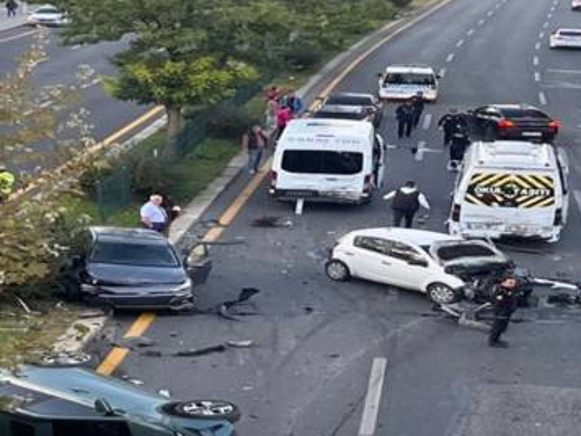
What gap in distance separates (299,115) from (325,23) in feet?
29.0

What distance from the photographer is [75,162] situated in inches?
514

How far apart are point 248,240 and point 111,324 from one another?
7036 mm

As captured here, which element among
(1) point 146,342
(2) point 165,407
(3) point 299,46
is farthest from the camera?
(3) point 299,46

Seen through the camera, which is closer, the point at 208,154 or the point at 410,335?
the point at 410,335

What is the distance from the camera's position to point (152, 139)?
41778mm

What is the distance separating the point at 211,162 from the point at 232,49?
289cm

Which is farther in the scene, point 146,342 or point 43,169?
point 146,342

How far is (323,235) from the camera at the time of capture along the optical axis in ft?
104

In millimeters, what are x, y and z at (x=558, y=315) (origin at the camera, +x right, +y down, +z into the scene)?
(4505, 1645, 25992)

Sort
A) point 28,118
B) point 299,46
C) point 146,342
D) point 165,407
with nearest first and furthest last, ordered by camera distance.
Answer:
point 28,118, point 165,407, point 146,342, point 299,46

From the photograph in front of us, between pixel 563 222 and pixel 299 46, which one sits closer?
pixel 563 222

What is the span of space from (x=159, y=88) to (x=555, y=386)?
17.4 m

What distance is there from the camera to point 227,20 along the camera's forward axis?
37196 millimetres

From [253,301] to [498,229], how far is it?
6263 mm

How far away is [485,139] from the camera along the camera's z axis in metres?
43.1

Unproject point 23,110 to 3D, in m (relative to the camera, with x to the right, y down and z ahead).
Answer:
(-2.08, -0.84, 12.27)

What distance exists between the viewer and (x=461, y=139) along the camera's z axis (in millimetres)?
38496

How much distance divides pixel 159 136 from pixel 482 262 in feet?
57.4

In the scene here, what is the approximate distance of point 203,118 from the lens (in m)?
42.1

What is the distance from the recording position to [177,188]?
115 ft

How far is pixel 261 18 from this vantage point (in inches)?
1537

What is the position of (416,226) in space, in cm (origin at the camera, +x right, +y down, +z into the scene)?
(268, 17, 3294)
